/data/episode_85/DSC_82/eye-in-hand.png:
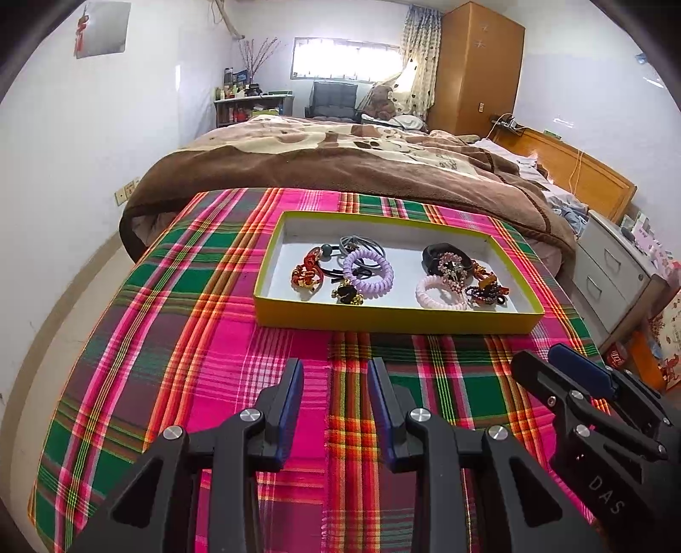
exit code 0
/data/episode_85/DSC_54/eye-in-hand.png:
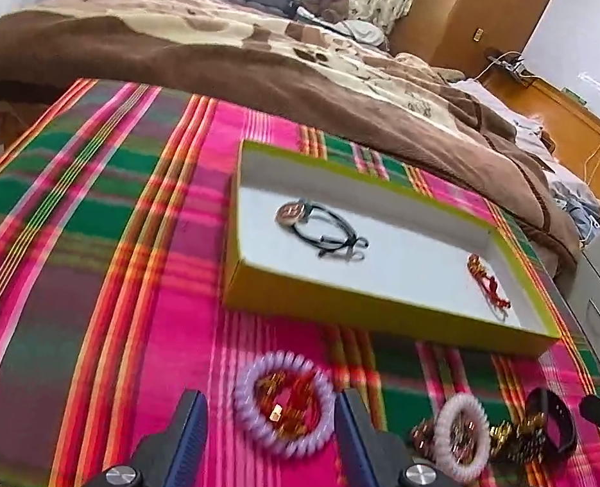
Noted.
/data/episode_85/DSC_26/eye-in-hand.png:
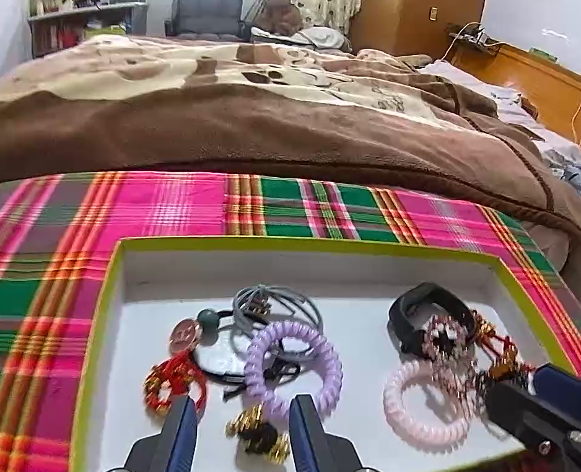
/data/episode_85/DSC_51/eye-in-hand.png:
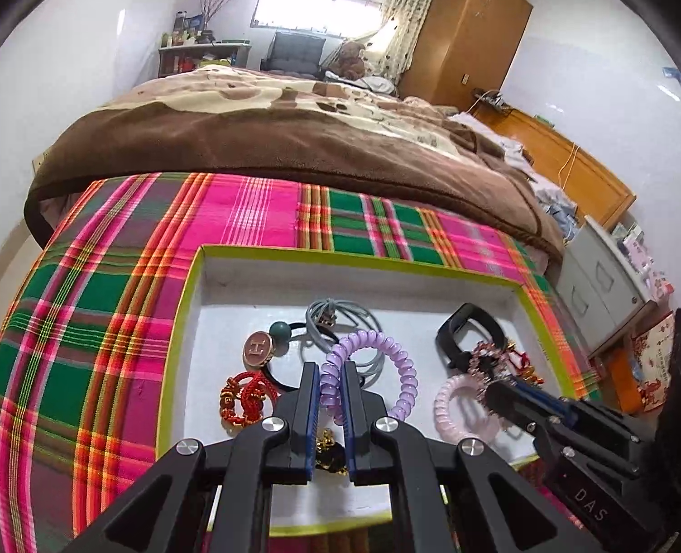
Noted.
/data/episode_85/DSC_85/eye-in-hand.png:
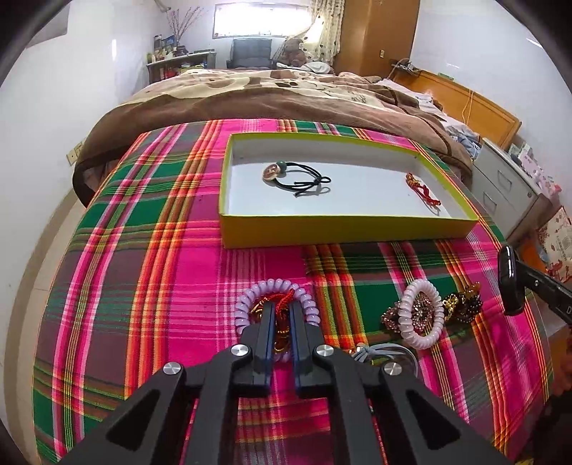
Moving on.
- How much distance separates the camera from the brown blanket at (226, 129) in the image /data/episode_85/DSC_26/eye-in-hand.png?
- roughly 66.3cm
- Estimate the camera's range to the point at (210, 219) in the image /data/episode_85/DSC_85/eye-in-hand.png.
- roughly 18.4cm
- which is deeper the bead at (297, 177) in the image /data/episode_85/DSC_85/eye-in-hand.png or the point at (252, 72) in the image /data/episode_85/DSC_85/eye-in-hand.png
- the point at (252, 72) in the image /data/episode_85/DSC_85/eye-in-hand.png
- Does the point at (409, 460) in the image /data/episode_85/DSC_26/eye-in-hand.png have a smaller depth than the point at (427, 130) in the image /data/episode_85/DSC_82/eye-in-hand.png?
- yes
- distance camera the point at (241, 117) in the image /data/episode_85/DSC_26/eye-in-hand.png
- roughly 69.7cm
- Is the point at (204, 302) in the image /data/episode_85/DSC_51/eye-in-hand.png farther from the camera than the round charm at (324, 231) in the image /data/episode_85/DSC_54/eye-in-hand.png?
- no
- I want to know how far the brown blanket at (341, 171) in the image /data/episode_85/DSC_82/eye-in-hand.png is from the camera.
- roughly 71.3cm
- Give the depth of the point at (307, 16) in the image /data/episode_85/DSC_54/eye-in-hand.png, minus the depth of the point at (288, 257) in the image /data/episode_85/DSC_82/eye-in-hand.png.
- 202.5cm
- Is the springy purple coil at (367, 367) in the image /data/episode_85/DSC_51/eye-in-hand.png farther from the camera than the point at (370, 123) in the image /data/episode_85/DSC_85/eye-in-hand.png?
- no
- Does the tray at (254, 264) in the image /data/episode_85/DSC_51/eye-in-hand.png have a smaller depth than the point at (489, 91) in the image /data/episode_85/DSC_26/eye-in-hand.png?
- yes
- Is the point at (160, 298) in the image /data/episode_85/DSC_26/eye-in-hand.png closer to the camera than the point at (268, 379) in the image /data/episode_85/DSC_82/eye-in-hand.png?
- no
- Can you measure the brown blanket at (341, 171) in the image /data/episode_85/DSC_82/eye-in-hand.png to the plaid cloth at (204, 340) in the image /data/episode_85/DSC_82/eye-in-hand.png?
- roughly 67.4cm
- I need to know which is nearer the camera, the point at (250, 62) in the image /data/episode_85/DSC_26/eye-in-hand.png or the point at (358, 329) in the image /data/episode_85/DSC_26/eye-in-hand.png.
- the point at (358, 329) in the image /data/episode_85/DSC_26/eye-in-hand.png
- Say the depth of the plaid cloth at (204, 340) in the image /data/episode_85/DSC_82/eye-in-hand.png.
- roughly 19.4cm
